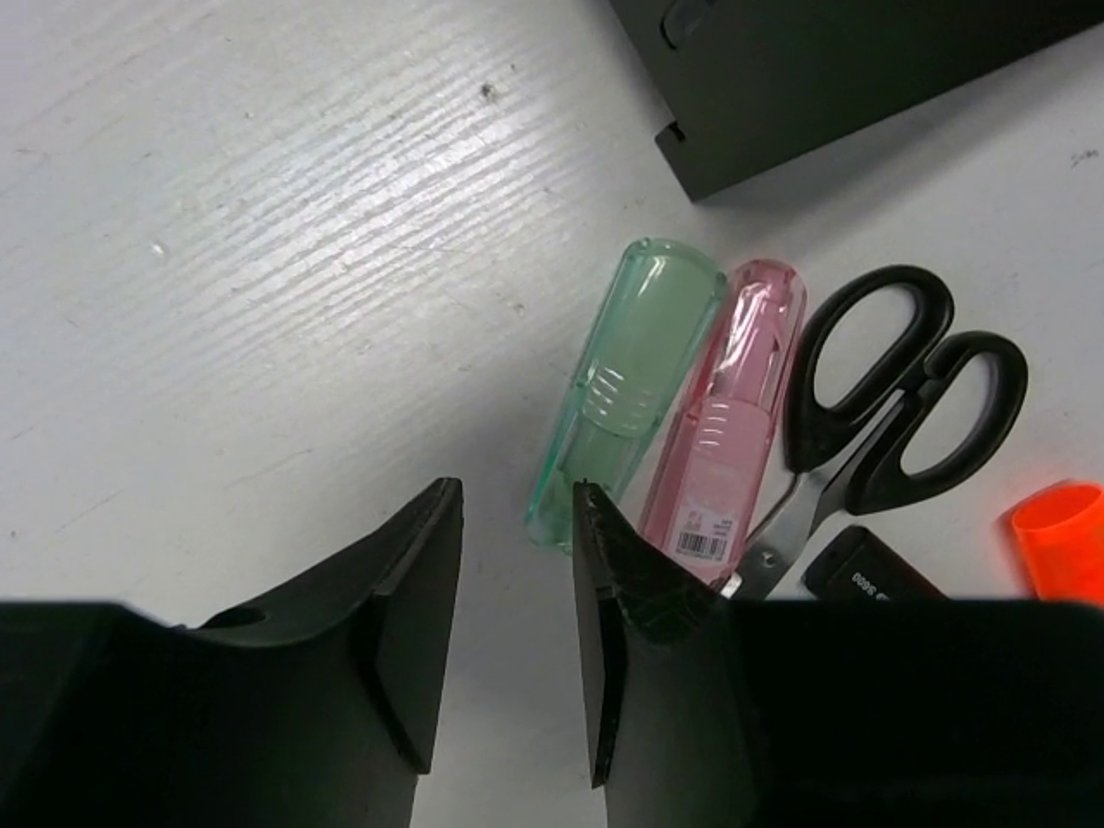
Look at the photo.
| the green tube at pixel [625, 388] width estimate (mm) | 26 |
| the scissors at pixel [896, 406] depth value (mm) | 184 |
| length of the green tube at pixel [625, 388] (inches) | 3.4 |
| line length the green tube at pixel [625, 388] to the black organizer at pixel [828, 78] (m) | 0.086 |
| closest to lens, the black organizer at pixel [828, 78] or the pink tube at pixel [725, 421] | black organizer |
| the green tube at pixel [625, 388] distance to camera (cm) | 17.1 |
